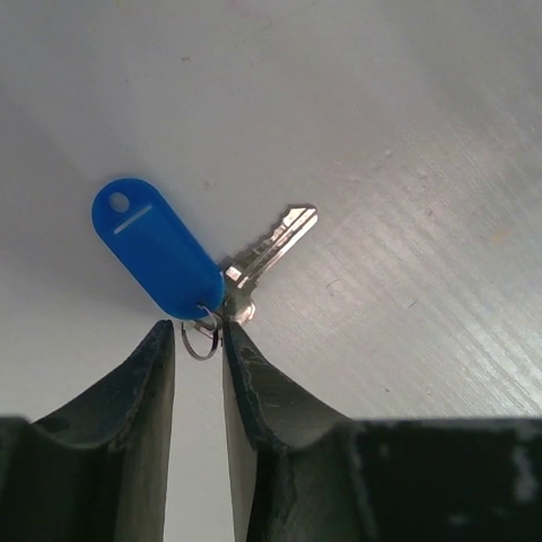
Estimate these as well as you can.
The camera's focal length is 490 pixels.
In an unaltered print of this photo, which half, left or right, should you tell a friend to check for the blue tag located at [141, 230]?
=> left
Reading the image from left to right, which do you come to first, the small key located at [261, 254] or the blue tag located at [141, 230]?
=> the blue tag
